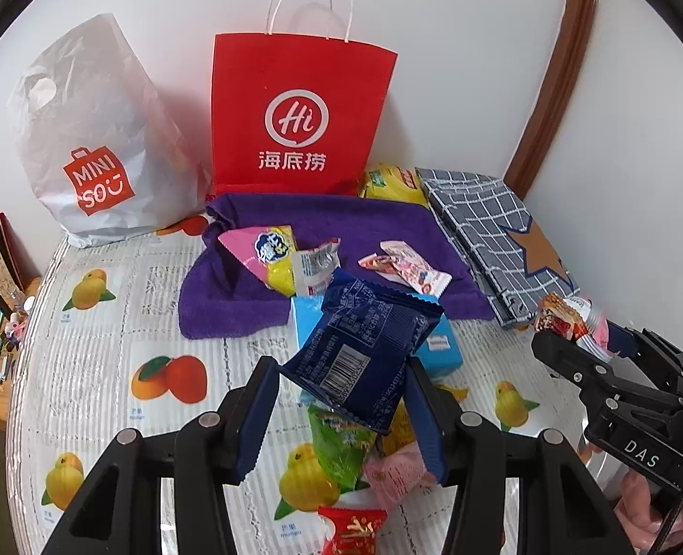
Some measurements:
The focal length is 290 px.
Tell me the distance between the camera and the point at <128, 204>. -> 0.300 meters.
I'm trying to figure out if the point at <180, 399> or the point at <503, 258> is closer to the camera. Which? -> The point at <180, 399>.
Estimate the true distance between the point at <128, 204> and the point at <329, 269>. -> 0.282 meters.
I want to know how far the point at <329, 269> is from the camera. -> 0.327 meters.
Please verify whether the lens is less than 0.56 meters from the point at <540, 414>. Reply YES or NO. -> YES.
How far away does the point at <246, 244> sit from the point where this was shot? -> 0.302 meters.
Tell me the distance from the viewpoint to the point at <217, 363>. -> 0.262 meters.
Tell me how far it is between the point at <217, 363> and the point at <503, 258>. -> 0.459 meters.
